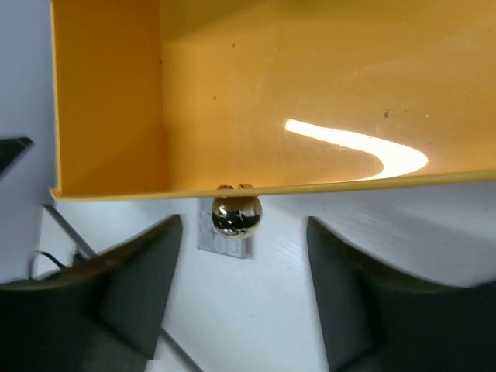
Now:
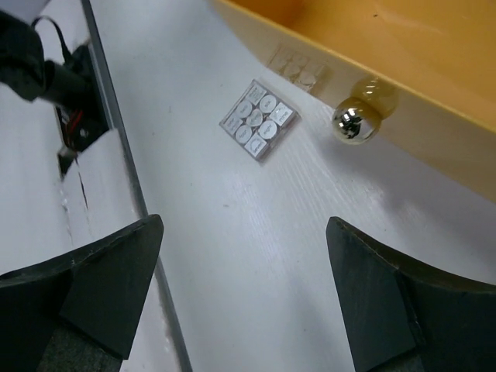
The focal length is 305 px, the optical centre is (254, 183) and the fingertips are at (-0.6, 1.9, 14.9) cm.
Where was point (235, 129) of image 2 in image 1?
[211, 244]
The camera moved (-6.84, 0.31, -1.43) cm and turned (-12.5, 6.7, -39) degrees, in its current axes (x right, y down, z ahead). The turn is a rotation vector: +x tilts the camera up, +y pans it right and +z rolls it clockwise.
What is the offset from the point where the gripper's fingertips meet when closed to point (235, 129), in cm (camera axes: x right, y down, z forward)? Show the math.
Same point in image 1: (211, 244)
Lens distortion: small
Corrected for the turn = (211, 244) rotated by (12.5, -6.7, 39) degrees = (169, 129)
Disparity in x = 169 − 235 = -66 px
Pixels from centre = 169 − 254 = -85 px
Depth = (focal length × move right − pixels from centre × move ahead) ÷ disparity = (305 × (-6.84) − (-85) × (-1.43)) ÷ (-66) = (-2086.2 − 121.55) ÷ (-66) = -2207.75 ÷ (-66) = 33.5 cm
Right of the camera = (x − centre x) × depth ÷ focal length = (235 − 254) × 33.5 ÷ 305 = -2.1 cm
Down from the camera = (y − centre y) × depth ÷ focal length = (129 − 183) × 33.5 ÷ 305 = -5.9 cm
From the fingertips = (right, down, depth) − fingertips = (-2.1, -5.9, 33.5) − (-0.6, 1.9, 14.9) = (-1.5, -7.8, 18.6) cm
Would closing now pinch that exact spot? no
